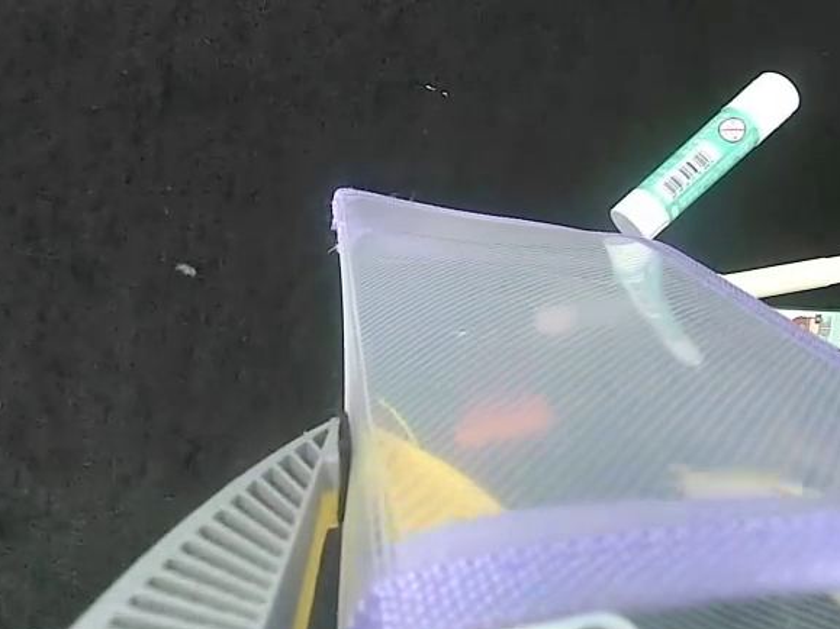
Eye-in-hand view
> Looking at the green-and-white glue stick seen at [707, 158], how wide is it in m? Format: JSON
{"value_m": 0.020}
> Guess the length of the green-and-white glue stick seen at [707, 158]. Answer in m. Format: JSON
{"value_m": 0.087}
